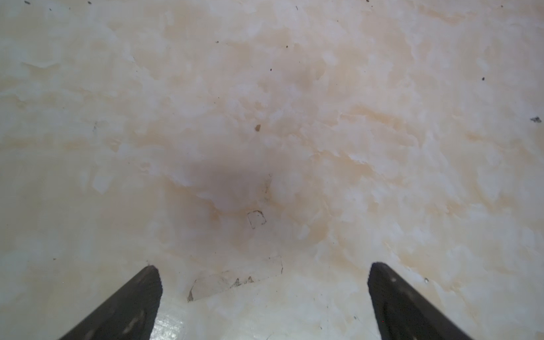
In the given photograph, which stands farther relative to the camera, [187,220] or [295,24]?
[295,24]

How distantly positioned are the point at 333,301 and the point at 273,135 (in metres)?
0.127

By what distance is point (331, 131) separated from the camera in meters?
0.197

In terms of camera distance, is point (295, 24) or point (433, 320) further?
point (295, 24)

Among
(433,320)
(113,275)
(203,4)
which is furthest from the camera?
(203,4)

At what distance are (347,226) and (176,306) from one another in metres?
0.137

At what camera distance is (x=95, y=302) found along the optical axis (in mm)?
148

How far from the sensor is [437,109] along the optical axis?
0.719ft

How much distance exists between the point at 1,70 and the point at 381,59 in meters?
0.327

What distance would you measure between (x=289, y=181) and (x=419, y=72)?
0.173m

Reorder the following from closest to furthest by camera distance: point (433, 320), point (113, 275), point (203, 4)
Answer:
1. point (433, 320)
2. point (113, 275)
3. point (203, 4)

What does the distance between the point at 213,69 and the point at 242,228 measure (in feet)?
0.422

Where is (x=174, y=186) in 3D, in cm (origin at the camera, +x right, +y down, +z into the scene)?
(-7.4, 1.1, 16.8)

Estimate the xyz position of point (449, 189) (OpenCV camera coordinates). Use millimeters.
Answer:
(158, 15, 206)

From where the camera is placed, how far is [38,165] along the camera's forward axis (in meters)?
0.154

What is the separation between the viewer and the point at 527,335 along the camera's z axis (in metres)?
0.194

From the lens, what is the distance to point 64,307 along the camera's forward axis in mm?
144

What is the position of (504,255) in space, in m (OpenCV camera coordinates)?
(0.198, 0.068, 0.203)

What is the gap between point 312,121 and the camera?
0.196m

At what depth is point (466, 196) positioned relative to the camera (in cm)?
20.8

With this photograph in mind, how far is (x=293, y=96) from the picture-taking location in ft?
0.646

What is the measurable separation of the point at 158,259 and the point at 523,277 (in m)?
0.297
